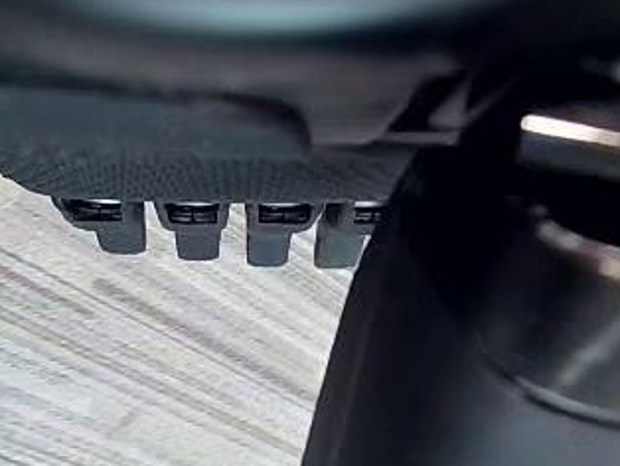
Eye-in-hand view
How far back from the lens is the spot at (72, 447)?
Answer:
52.6 centimetres
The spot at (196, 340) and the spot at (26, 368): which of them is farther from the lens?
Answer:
The spot at (196, 340)
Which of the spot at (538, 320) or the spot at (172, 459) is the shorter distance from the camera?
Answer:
The spot at (538, 320)
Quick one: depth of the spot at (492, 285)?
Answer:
4.6 centimetres
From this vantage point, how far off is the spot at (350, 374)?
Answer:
6.0 centimetres
